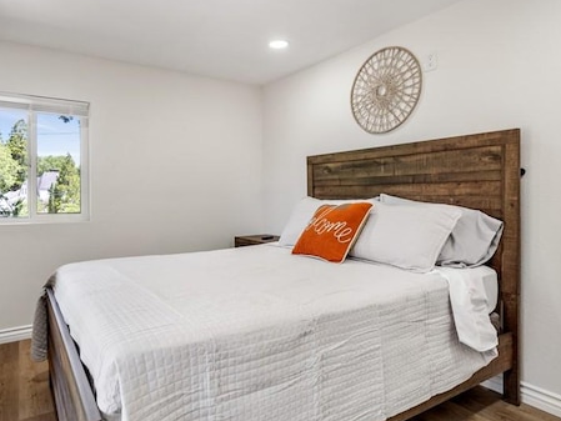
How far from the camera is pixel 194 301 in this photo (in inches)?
56.6

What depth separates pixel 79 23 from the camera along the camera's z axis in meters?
2.46

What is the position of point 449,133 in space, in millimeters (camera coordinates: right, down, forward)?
(1066, -496, 2578)

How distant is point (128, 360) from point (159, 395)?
5.2 inches

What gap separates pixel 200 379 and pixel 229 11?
224cm

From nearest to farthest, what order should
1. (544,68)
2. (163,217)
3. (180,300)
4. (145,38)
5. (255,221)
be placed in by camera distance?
(180,300) < (544,68) < (145,38) < (163,217) < (255,221)

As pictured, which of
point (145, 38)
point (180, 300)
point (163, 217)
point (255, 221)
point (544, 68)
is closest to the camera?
point (180, 300)

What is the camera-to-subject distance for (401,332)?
5.42ft

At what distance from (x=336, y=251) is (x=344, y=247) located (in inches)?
1.9

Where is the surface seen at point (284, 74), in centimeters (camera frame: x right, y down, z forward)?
(2, -134, 379)

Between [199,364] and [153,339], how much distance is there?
0.51 ft

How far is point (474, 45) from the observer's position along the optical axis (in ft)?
8.04

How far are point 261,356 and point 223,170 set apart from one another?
2.88 m

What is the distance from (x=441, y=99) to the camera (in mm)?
2612

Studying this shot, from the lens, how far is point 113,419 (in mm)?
982

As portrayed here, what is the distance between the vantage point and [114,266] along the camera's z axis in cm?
205

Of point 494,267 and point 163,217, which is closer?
point 494,267

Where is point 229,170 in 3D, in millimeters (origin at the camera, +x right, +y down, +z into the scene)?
(-548, -417, 3956)

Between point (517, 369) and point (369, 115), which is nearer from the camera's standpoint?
point (517, 369)

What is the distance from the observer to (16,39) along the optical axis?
266 centimetres

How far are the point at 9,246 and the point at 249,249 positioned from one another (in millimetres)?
1866

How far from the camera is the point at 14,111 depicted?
2820 mm
